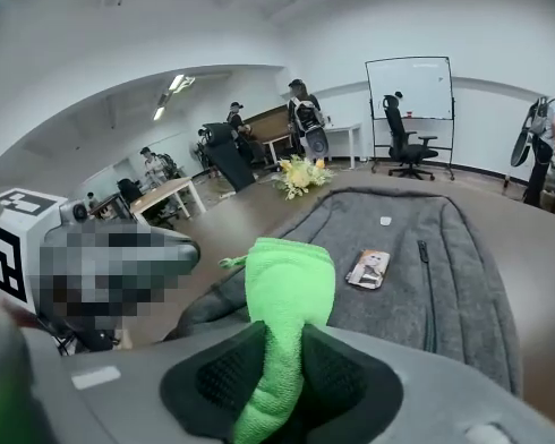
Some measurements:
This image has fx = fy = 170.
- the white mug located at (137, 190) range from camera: No white mug in this image.
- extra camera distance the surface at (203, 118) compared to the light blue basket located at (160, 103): Not in frame.
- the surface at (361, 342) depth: 2.5 inches.
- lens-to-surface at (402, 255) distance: 7.9 inches.
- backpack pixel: (432, 275)
